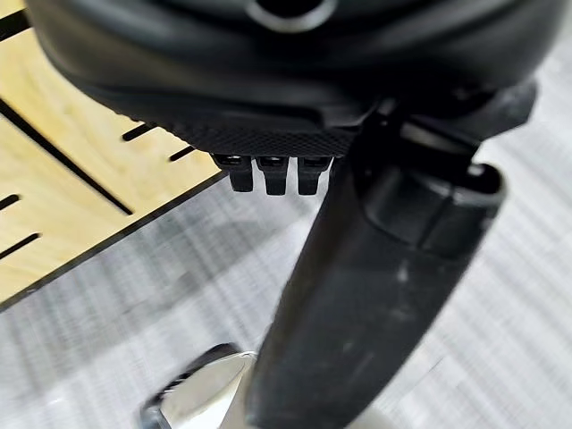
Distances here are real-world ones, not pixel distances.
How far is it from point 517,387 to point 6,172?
101.8 centimetres

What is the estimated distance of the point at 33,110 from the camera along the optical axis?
1.077ft

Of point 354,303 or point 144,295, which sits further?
point 144,295

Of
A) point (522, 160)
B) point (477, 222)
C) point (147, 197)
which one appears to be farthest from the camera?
point (522, 160)

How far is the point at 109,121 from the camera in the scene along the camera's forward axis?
0.403 m

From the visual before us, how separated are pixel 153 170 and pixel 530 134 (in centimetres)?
106.5

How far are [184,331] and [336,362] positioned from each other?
0.617 m

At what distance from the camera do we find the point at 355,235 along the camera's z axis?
2.32 inches

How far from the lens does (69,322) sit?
0.604 m

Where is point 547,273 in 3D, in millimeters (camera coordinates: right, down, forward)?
(640, 120, 704)

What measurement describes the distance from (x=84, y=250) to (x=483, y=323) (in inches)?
36.61

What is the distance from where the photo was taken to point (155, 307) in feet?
2.022

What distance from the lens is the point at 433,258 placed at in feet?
0.180

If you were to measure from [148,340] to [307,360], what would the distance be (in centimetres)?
64.6

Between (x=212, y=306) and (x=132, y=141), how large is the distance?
1.215ft

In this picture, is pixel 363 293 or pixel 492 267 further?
pixel 492 267

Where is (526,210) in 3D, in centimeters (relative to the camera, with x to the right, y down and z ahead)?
(63.5, -4.7, 76.1)

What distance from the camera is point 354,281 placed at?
0.063 meters

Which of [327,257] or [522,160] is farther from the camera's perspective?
[522,160]

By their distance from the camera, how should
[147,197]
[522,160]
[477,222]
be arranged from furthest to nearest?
[522,160], [147,197], [477,222]

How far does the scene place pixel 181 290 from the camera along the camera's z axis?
630 mm

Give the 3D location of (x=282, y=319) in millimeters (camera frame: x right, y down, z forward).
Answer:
(-5, 28, 82)

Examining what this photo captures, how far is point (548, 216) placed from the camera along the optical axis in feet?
2.484
